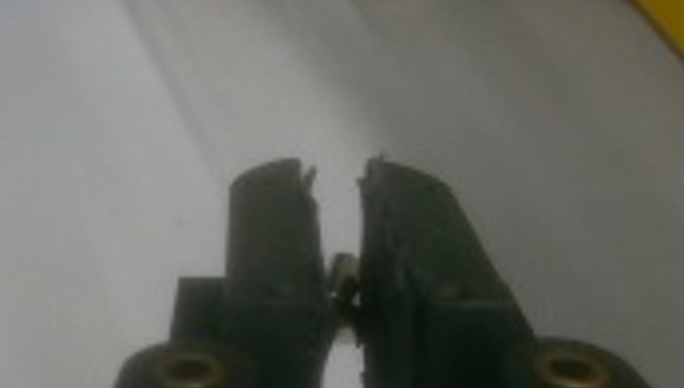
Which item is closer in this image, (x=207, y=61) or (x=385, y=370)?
(x=385, y=370)

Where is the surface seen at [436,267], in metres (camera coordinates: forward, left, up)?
(0.083, -0.009, -0.007)

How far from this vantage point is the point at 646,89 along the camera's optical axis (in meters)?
0.249

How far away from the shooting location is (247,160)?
0.227 metres

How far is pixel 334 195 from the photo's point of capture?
0.226 meters

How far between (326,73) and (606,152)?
0.258 feet

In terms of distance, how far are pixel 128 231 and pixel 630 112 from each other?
0.140 m

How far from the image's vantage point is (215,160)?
8.92 inches

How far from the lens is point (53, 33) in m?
0.238

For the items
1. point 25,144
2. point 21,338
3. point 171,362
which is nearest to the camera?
point 171,362

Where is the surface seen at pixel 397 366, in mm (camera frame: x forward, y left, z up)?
(84, -5, -16)

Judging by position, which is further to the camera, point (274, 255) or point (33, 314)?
point (33, 314)

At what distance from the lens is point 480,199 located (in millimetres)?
230

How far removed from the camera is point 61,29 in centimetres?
23.9

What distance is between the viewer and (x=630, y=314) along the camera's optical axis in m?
0.221

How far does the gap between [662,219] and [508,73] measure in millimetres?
56

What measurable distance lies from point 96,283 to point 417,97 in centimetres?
10.0
